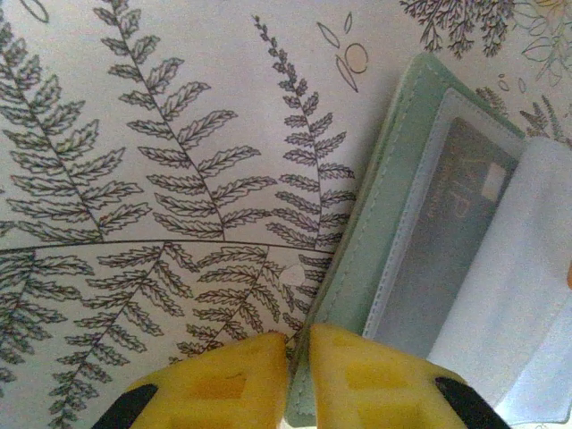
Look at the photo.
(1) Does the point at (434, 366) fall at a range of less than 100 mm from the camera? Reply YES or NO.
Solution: YES
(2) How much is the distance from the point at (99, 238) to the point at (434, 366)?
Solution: About 71 mm, straight-line.
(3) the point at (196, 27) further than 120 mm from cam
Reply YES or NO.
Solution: NO
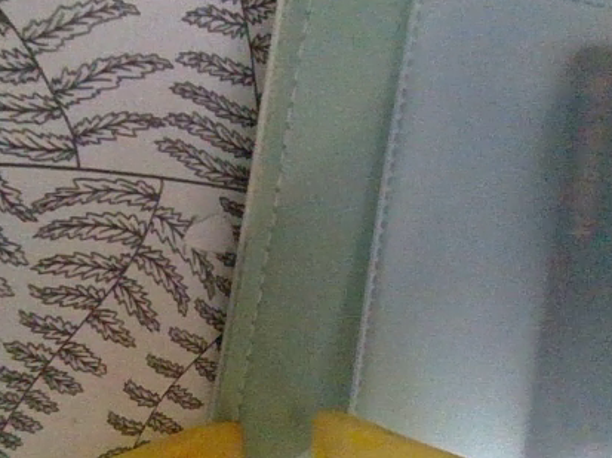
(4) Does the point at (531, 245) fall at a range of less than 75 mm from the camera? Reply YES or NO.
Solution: NO
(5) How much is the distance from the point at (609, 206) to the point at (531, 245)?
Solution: About 18 mm, straight-line.
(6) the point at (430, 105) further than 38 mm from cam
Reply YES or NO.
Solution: YES
